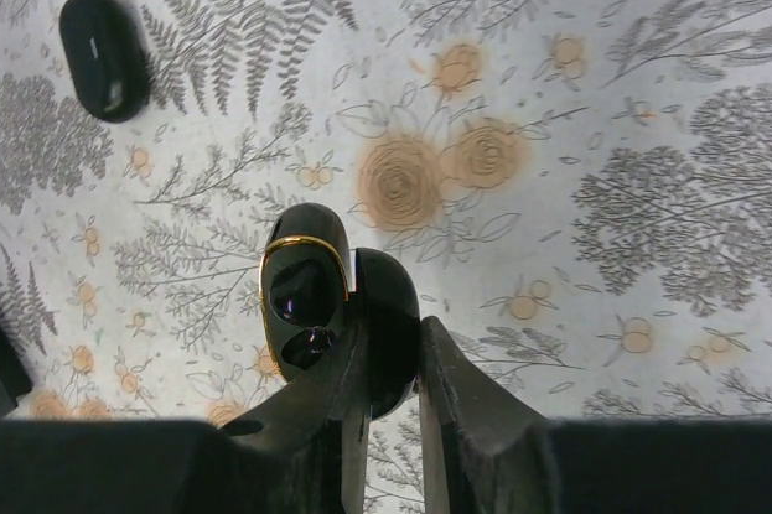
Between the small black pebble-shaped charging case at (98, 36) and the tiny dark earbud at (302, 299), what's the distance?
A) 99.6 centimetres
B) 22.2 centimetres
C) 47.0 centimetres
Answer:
B
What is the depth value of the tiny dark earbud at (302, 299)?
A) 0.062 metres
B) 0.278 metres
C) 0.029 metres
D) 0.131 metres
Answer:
D
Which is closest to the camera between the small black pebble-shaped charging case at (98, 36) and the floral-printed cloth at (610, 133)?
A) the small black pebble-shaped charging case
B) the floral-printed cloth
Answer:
B
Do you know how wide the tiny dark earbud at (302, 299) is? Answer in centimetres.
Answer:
1.7 centimetres.
